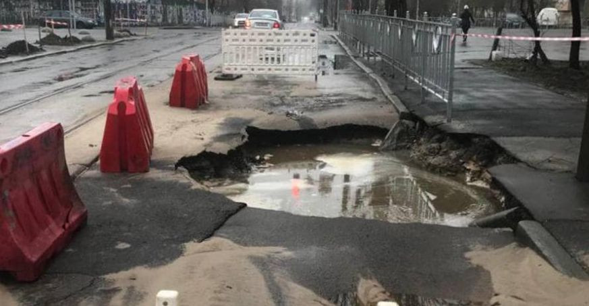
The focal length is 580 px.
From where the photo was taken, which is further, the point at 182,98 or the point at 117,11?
the point at 117,11

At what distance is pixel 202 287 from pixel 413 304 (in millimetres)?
1400

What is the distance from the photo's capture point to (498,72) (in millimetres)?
16516

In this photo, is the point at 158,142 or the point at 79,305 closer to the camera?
the point at 79,305

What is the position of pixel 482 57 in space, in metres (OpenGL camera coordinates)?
(7.14, 3.61, -22.17)

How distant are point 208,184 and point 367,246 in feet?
9.28

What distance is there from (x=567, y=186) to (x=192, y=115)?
257 inches

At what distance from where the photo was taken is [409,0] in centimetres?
5912

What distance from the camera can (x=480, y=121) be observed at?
882 centimetres

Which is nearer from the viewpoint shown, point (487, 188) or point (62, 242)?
point (62, 242)

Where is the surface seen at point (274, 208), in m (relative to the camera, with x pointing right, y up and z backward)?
(-0.21, -0.59, -6.27)

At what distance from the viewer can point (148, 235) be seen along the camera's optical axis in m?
4.86

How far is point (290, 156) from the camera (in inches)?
334

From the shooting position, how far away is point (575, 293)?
150 inches

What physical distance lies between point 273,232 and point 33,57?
21.9m

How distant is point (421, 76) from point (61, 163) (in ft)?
24.9

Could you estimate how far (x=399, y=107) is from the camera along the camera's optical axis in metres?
10.5

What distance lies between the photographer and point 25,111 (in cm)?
1095

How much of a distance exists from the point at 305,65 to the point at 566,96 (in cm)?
635

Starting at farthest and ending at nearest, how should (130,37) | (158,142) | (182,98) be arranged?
(130,37) → (182,98) → (158,142)

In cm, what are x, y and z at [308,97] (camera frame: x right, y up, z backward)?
(30, 119, -1255)

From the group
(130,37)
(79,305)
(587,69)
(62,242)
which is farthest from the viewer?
(130,37)

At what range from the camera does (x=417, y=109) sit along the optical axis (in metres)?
10.1
